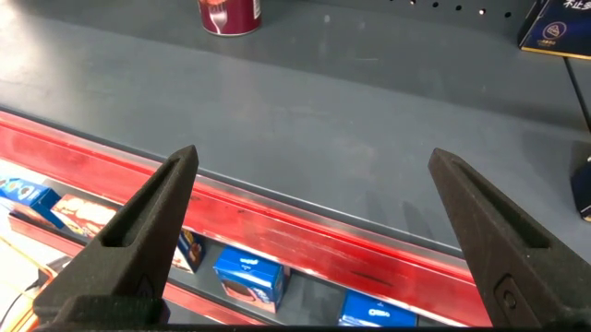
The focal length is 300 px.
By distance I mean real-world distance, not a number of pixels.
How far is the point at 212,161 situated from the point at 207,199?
0.03 meters

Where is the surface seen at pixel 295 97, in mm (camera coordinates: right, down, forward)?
(1, -54, 241)

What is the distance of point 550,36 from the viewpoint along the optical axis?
0.29 meters

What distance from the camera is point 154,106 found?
0.23 m

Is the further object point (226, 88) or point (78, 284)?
point (226, 88)

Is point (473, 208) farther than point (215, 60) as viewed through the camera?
No

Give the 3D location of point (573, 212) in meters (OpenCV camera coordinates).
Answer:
(0.162, 0.027, 0.175)

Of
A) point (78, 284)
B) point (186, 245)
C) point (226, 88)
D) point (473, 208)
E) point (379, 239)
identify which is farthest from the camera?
point (186, 245)

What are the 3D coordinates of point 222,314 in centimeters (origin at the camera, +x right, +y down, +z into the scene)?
(-12.0, 24.8, 50.4)

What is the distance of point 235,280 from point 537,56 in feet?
1.44

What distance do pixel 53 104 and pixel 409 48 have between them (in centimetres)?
30.8

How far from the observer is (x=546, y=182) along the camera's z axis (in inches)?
7.43

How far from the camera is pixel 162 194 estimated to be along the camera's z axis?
9.2cm

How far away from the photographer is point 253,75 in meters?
0.26

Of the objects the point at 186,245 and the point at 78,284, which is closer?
the point at 78,284

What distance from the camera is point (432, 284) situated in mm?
164

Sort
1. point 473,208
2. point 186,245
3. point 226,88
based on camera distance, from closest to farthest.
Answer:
1. point 473,208
2. point 226,88
3. point 186,245

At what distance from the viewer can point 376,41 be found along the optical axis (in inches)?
11.75

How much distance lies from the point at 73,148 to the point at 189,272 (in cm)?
35.0

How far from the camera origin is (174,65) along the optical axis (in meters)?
0.27

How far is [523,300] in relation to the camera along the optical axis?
0.241 ft

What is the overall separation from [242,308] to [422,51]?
1.469 ft

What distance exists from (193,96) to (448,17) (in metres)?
0.29
